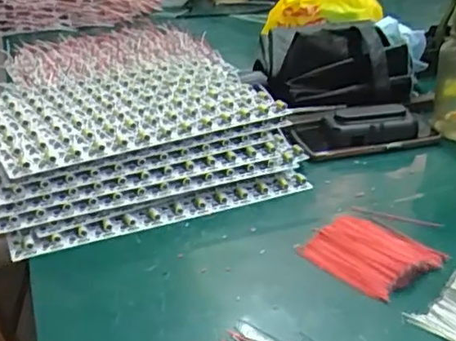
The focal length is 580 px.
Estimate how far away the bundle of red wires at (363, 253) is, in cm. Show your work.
Edges: (297, 249), (446, 259)
Physical span ≈ 12.3 cm
Span in the image = √((446 − 297)² + (259 − 249)²) = 149 px
Depth = focal length × physical span / span in the image = 580 × 12.3 / 149 = 47.9 cm
